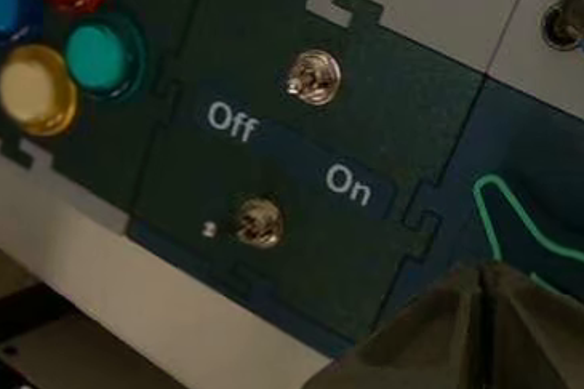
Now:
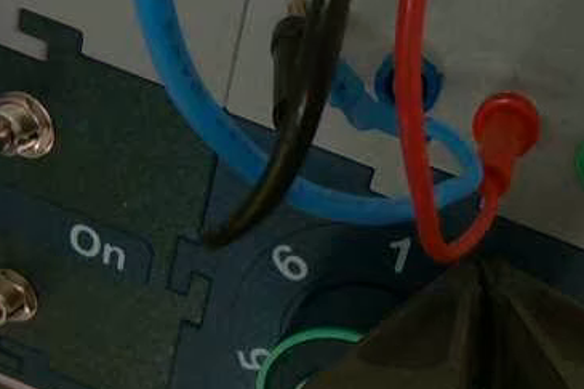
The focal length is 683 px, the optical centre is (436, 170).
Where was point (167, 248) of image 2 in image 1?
[408, 189]
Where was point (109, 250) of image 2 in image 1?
[358, 188]
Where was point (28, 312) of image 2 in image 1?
[273, 239]
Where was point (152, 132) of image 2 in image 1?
[421, 89]
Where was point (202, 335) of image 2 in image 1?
[421, 269]
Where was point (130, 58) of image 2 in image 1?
[417, 30]
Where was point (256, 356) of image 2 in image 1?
hidden
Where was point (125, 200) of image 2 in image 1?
[383, 145]
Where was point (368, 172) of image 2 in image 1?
out of view
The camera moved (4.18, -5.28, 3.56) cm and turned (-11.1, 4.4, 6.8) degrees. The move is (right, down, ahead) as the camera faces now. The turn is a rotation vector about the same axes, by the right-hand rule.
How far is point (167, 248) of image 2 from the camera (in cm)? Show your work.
Match in image 1: (408, 189)
Lens distortion: small
Corrected for the turn = (408, 189) rotated by (11.1, -4.4, -6.8) degrees = (349, 62)
Disparity in y = 62 - 248 = -186 px
Pixels from centre = 62 - 170 = -108 px
Depth = (focal length * move down - pixels from centre * move ahead) / disparity = (683 * (-5.28) - (-108) * 3.56) / (-186) = (-3606.24 - (-384.48)) / (-186) = -3221.76 / (-186) = 17.3 cm
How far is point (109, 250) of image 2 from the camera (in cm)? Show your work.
Match in image 1: (358, 188)
Lens distortion: small
Corrected for the turn = (358, 188) rotated by (11.1, -4.4, -6.8) degrees = (298, 67)
Disparity in x = 298 - 109 = 189 px
Pixels from centre = 298 - 436 = -138 px
Depth = (focal length * move right - pixels from centre * move ahead) / disparity = (683 * 4.18 - (-138) * 3.56) / 189 = (2854.94 - (-491.28)) / 189 = 3346.22 / 189 = 17.7 cm
